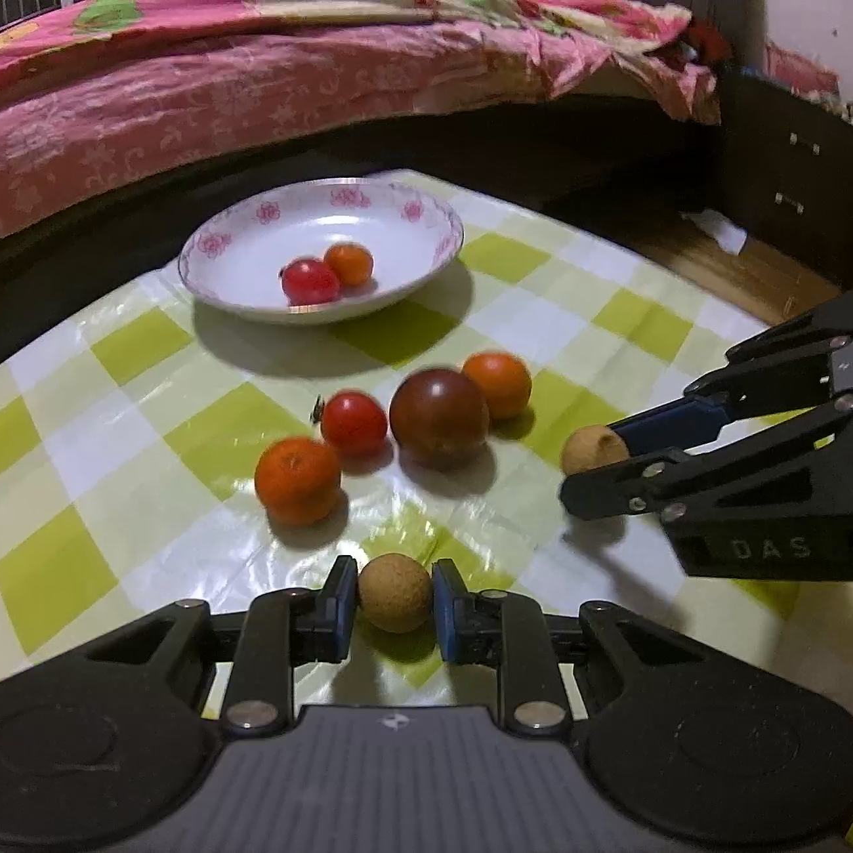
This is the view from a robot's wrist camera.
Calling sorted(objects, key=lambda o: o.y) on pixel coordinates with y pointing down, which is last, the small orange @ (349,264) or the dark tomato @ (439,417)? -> the dark tomato
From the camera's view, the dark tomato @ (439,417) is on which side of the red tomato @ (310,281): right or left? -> right
